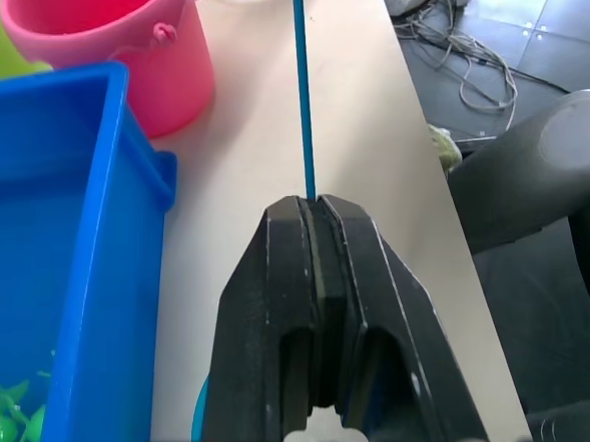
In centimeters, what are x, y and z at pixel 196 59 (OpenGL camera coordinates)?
(-6.7, 11.0, -26.9)

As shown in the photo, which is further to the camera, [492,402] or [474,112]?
[474,112]

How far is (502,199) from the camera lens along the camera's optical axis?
1.297 feet

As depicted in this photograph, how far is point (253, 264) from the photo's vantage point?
6.5cm

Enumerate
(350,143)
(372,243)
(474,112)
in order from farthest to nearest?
(474,112) → (350,143) → (372,243)

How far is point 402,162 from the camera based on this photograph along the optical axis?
0.263 metres

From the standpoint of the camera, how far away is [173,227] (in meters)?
0.254

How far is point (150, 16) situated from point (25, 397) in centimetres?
21.5

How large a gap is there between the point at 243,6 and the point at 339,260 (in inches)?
14.60

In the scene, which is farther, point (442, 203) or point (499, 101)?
point (499, 101)

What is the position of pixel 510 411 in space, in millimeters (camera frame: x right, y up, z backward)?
(101, -90, -183)

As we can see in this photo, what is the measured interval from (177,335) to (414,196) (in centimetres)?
16.3

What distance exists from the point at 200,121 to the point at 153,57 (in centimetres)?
6.7

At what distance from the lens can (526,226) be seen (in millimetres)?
406

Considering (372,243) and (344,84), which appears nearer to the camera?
(372,243)

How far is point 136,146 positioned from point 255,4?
0.230m

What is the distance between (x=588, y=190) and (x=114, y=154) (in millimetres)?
380

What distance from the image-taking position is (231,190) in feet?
0.868

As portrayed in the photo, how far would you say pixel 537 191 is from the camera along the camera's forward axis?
1.208ft

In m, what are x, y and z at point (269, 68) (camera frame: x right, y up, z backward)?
(-0.021, 0.124, -0.324)

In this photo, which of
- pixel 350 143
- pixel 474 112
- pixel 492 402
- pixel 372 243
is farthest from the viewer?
pixel 474 112

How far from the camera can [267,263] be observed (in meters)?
0.063

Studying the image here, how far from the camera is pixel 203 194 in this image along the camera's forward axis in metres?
0.266
